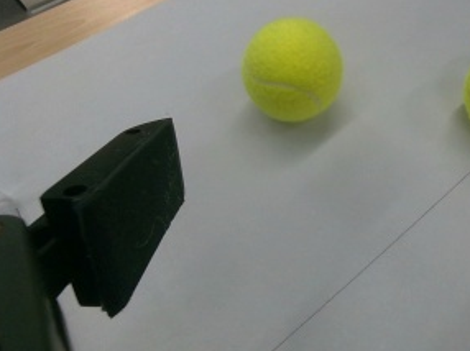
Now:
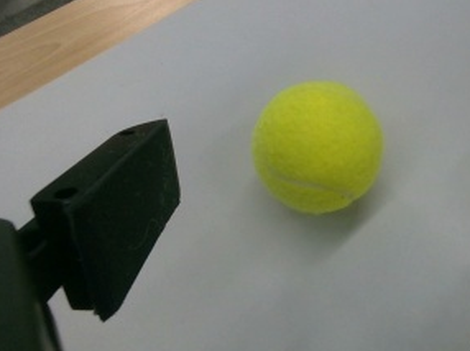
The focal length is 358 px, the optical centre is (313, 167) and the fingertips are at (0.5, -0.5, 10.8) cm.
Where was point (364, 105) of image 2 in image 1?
[326, 32]
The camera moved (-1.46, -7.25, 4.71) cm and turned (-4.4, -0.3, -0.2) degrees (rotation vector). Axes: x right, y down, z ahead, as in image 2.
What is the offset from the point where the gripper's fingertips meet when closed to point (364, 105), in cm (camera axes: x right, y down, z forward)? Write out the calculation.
In image 1: (326, 32)
Lens distortion: small
Without the rotation = (326, 32) rotated by (4.4, 0.3, 0.2) degrees = (329, 0)
Parallax in y = 0 − 105 = -105 px
Pixels from centre = 0 − 167 = -167 px
Depth = (focal length × move down − pixels from centre × move ahead) / parallax = (358 × (-7.25) − (-167) × 4.71) / (-105) = (-2595.5 − (-786.57)) / (-105) = -1808.93 / (-105) = 17.2 cm
Right of the camera = (x − centre x) × depth / focal length = (364 − 313) × 17.2 / 358 = 2.5 cm
Down from the camera = (y − centre y) × depth / focal length = (105 − 167) × 17.2 / 358 = -3.0 cm
Offset = (right, down, depth) − fingertips = (2.5, -3.0, 17.2) − (0.5, -0.5, 10.8) = (2.0, -2.5, 6.4) cm
Between the fingers? no
